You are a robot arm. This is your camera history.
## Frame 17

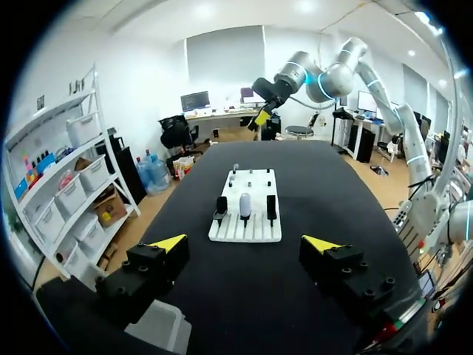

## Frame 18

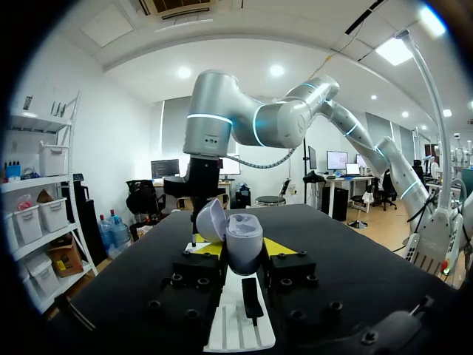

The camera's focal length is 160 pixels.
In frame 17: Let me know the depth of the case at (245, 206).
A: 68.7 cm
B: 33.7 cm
B
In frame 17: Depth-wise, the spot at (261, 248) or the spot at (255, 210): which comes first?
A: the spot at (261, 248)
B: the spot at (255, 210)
A
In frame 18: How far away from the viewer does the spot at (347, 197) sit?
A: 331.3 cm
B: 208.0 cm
B
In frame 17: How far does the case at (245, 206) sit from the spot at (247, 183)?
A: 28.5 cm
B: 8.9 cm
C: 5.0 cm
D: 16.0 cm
D
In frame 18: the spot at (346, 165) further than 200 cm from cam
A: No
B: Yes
B
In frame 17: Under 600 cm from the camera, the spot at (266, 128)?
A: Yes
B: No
A
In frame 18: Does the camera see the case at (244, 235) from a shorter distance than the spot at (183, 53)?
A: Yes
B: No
A
